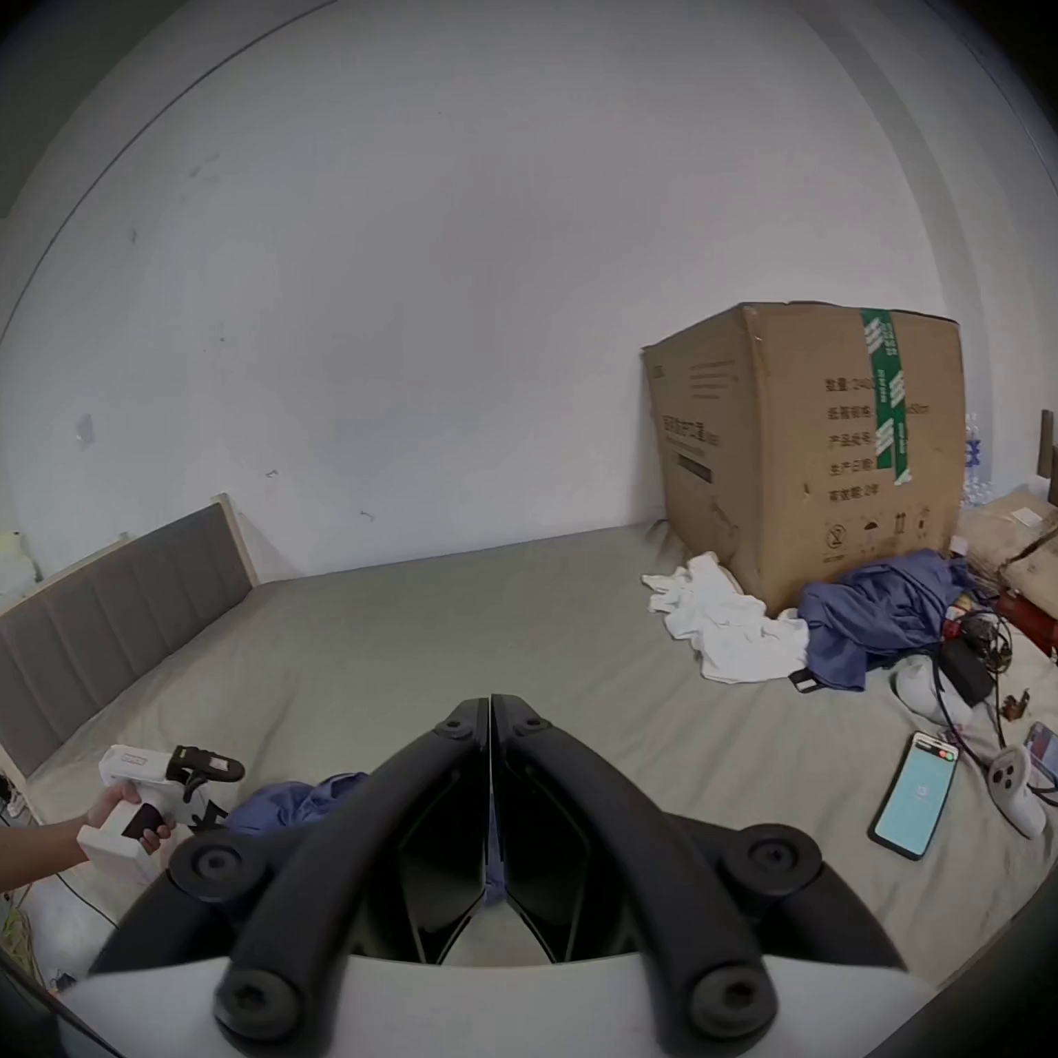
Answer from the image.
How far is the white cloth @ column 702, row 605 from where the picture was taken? 57 cm
